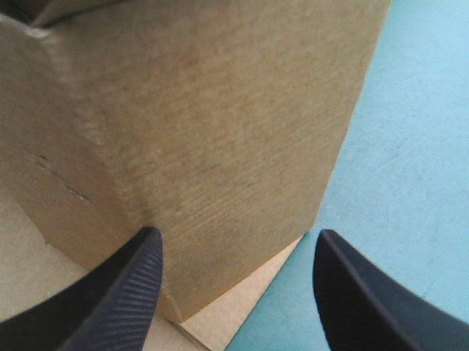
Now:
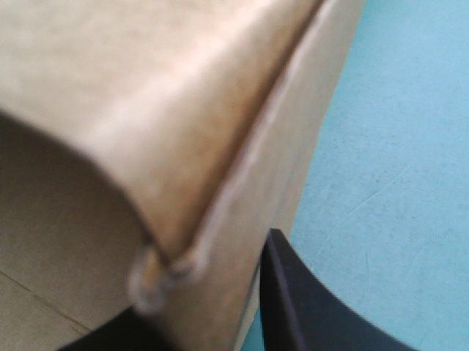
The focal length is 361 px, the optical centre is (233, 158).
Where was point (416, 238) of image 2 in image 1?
[432, 195]
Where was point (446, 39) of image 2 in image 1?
[464, 27]
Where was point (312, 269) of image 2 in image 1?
[338, 218]
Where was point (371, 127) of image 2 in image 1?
[394, 101]
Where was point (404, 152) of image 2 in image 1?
[424, 123]
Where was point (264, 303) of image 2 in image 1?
on the gripper
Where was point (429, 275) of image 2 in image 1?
[442, 226]
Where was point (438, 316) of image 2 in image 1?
[450, 261]
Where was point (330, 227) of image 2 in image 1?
[355, 184]
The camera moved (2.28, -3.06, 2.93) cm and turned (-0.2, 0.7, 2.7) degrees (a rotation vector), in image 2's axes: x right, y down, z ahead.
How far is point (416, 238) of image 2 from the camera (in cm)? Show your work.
In image 1: (432, 195)
Lens distortion: small
Corrected for the turn = (432, 195) rotated by (0.2, -0.7, -2.7) degrees = (428, 184)
Shift in y = 184 - 238 = -54 px
Pixels from centre = 184 - 158 = 26 px
Depth = (focal length × move down - pixels from centre × move ahead) / shift = (361 × (-3.06) - 26 × 2.93) / (-54) = (-1104.66 - 76.18) / (-54) = -1180.84 / (-54) = 21.9 cm
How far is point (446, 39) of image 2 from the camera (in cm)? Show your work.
In image 1: (464, 27)
Lens distortion: small
Corrected for the turn = (464, 27) rotated by (0.2, -0.7, -2.7) degrees = (452, 16)
Shift in y = 16 - 39 = -23 px
Pixels from centre = 16 - 158 = -142 px
Depth = (focal length × move down - pixels from centre × move ahead) / shift = (361 × (-3.06) - (-142) × 2.93) / (-23) = (-1104.66 - (-416.06)) / (-23) = -688.6 / (-23) = 29.9 cm
